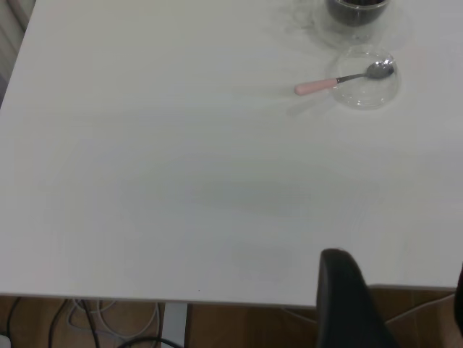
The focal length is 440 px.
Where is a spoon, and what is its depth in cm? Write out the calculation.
Location: (378, 70)
Opposite edges: (294, 91), (393, 66)
Apparent size = √((393 - 294)² + (91 - 66)²) = 102 px
Actual size ≈ 12.7 cm
Depth = focal length × actual size / apparent size = 440 × 12.7 / 102 = 54.8 cm
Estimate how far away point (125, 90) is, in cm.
56.2
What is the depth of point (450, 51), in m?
0.567
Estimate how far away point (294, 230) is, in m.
0.476
